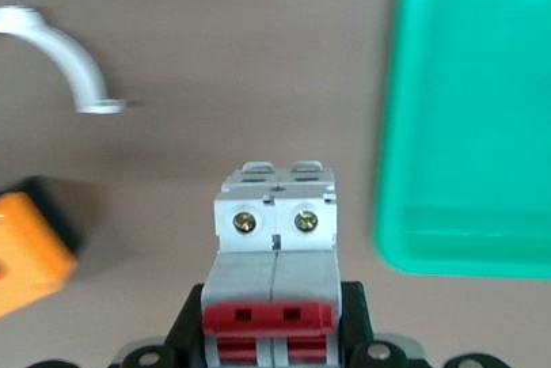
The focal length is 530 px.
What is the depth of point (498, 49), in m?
0.411
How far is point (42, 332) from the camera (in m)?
0.490
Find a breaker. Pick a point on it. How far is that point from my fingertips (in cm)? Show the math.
Where the fingertips would meet: at (276, 310), depth ≈ 16.4 cm
Breaker: at (273, 285), depth ≈ 13.7 cm
Forward = object depth - fingertip depth = 13.7 - 16.4 = -2.7 cm
Right of the fingertips ≈ 0.1 cm
Down from the fingertips ≈ -1.6 cm
Distance = √(forward² + right² + down²) = √((-2.7)² + 0.1² + (-1.6)²) = 3.1 cm
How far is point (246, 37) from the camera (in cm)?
40.4
